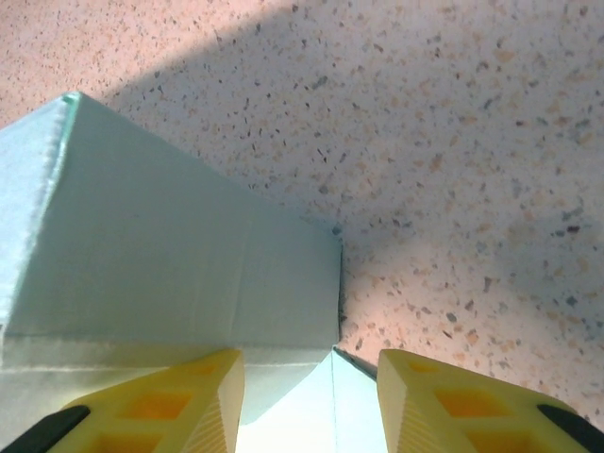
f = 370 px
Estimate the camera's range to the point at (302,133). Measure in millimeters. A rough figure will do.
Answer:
The point at (302,133) sits 154 mm from the camera.
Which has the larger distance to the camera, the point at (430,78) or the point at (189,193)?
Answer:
Comparing how far the point at (430,78) and the point at (189,193) are from the camera, the farther is the point at (430,78).
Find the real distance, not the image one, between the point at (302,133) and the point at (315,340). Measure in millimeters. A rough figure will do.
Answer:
Straight-line distance, the point at (302,133) to the point at (315,340): 83 mm.
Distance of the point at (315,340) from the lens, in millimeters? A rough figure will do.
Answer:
The depth at the point at (315,340) is 125 mm.
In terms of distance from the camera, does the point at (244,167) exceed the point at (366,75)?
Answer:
Yes
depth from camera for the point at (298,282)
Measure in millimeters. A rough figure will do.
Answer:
The z-distance from the camera to the point at (298,282) is 116 mm.
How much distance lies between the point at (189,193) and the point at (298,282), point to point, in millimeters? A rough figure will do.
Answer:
A straight line from the point at (189,193) to the point at (298,282) would be 50 mm long.
